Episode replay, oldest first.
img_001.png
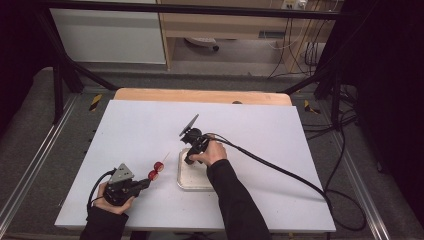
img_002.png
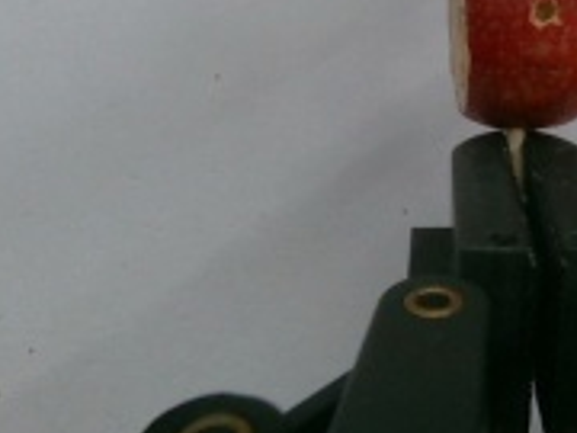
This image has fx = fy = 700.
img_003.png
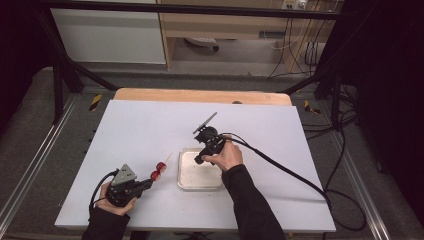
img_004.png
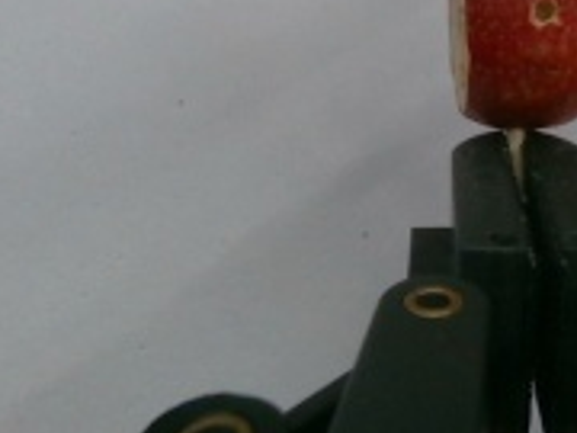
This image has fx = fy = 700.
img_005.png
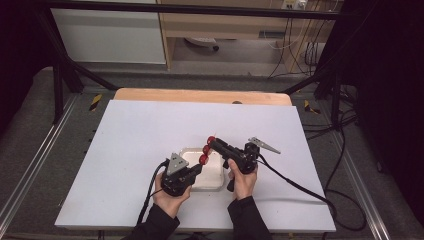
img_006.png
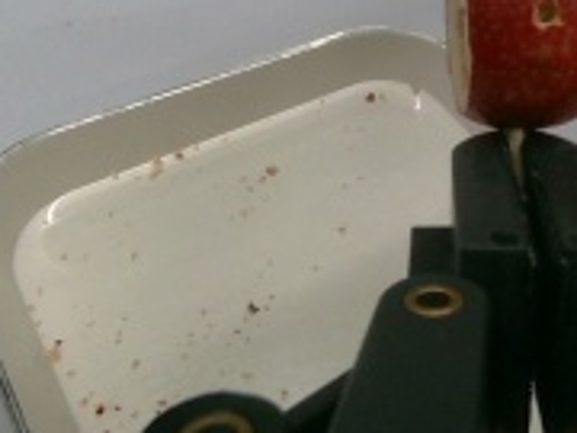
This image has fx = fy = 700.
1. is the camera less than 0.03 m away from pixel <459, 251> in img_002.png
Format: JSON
{"value": false}
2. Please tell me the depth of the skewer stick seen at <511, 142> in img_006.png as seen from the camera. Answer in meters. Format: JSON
{"value_m": 0.087}
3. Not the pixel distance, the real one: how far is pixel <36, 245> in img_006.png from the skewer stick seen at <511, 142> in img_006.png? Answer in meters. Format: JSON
{"value_m": 0.146}
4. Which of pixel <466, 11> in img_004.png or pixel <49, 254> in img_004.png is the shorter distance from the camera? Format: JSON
{"value": "pixel <466, 11> in img_004.png"}
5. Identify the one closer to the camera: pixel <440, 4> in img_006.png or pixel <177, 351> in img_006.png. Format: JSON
{"value": "pixel <177, 351> in img_006.png"}
